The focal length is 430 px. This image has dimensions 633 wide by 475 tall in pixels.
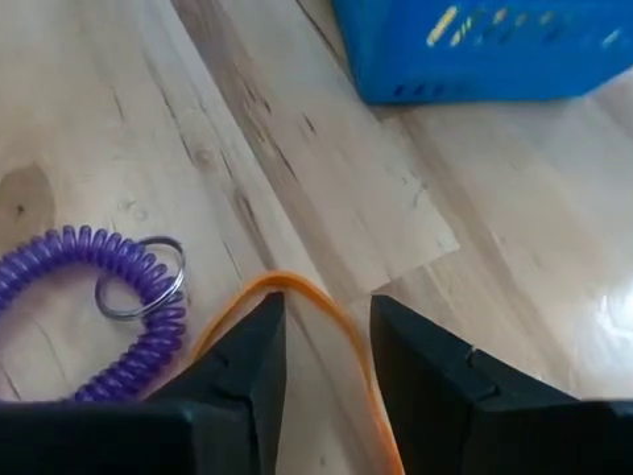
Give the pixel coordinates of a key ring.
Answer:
[63, 310]

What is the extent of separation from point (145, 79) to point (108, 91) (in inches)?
0.42

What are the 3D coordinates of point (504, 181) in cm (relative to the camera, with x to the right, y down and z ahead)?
(5.8, -1.7, 13.5)

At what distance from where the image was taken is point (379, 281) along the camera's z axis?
11.2 centimetres

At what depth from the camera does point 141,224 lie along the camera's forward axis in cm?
9.9

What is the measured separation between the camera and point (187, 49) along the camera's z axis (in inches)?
4.95

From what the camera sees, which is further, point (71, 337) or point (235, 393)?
point (71, 337)

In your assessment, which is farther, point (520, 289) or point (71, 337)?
point (520, 289)

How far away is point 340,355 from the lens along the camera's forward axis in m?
0.102

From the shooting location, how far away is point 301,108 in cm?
12.7

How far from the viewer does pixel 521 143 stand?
5.59 inches

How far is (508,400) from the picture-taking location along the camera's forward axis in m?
0.059

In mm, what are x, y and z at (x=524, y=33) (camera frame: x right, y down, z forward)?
(55, -54, 116)

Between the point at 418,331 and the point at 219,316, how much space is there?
4.4 centimetres

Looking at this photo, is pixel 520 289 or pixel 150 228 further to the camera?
pixel 520 289

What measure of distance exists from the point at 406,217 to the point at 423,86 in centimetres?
4.2

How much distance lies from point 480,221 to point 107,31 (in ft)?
0.403

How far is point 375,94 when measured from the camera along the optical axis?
5.15 inches
